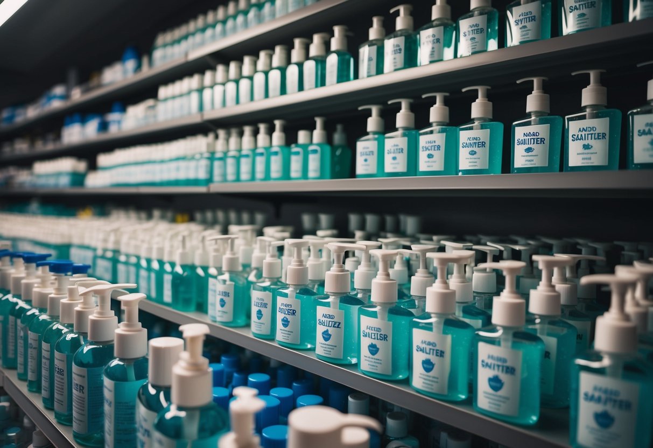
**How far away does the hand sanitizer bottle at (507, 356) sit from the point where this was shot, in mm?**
592mm.

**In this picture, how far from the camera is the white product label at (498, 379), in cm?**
59.7cm.

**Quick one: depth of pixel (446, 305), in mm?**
641mm.

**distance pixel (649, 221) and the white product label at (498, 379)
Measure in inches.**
14.7in.

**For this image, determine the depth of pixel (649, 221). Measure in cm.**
80.8cm.

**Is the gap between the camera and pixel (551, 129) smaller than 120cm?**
Yes.

